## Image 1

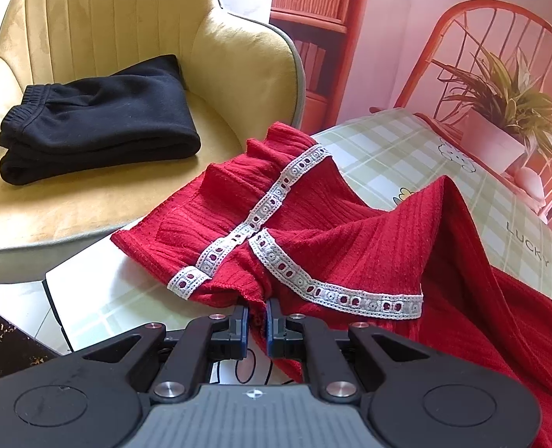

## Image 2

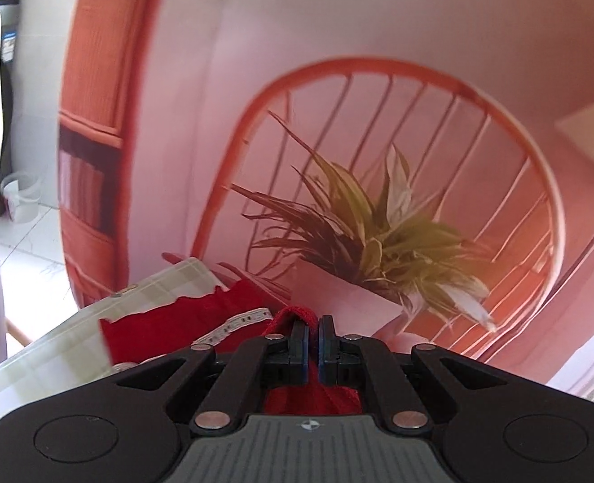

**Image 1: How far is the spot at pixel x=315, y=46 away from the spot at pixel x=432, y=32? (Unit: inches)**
I'd say 9.5 inches.

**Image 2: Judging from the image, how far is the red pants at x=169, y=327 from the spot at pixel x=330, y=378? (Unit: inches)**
~9.3 inches

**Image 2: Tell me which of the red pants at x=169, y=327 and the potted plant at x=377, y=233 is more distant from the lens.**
The potted plant lies farther out.

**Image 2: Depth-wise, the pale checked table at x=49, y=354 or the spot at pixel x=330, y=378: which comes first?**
Looks like the spot at pixel x=330, y=378.

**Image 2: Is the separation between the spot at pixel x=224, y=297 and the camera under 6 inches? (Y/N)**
N

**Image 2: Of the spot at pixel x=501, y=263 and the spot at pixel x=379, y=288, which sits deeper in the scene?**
The spot at pixel x=379, y=288, by depth.

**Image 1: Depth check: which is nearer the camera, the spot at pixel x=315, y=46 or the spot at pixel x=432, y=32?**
The spot at pixel x=432, y=32 is in front.

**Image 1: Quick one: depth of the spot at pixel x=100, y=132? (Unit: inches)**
The depth is 10.0 inches.

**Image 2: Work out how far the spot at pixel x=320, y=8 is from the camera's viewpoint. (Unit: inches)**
Its depth is about 10.9 inches.

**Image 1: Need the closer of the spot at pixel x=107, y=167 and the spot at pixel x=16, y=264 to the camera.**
The spot at pixel x=16, y=264, by the look of it.

